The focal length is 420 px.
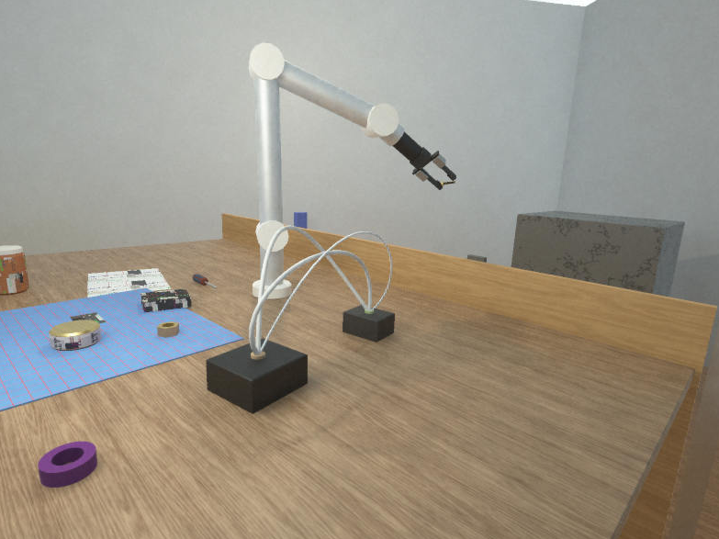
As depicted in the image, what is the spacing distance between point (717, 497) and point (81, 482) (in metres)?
1.902

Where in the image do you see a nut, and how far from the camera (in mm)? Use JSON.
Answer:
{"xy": [168, 329], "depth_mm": 875}

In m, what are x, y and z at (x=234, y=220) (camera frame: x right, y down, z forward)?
(-0.621, -0.243, 2.067)

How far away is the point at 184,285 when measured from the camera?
1.284 metres

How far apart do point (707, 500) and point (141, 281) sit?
201.1 centimetres

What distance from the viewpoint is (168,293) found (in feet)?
3.581

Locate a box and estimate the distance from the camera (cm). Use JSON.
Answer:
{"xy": [165, 300], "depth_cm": 104.0}

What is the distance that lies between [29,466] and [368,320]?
59.5cm

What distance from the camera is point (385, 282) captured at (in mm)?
1405

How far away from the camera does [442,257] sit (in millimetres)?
1231

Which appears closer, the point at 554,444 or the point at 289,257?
the point at 554,444

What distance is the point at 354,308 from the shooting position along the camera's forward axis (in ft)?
3.165

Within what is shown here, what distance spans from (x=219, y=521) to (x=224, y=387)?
0.240 m

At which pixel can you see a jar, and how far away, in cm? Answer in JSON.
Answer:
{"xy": [7, 270], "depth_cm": 110.4}

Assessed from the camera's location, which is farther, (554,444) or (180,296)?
(180,296)

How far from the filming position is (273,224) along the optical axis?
3.718 feet

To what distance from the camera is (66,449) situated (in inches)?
19.64

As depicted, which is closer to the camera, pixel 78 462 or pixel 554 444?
pixel 78 462

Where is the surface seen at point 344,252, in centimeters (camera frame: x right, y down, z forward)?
(-2.9, -3.5, 82.5)

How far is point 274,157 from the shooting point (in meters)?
1.109
